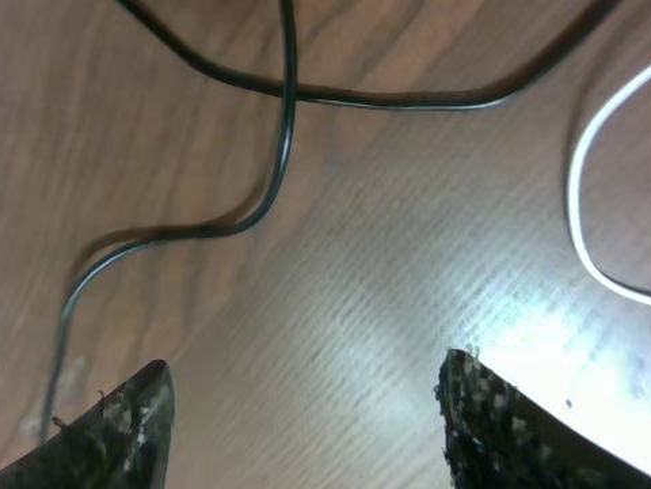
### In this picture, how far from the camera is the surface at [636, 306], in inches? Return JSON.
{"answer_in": 7.9}

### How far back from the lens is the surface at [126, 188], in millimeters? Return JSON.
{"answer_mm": 203}

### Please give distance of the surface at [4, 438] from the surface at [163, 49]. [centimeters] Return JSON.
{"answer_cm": 27.0}

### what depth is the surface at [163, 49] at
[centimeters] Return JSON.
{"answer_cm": 17.9}

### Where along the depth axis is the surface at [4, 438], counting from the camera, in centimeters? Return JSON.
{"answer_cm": 27.3}

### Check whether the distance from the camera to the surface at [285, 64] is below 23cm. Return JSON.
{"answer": true}

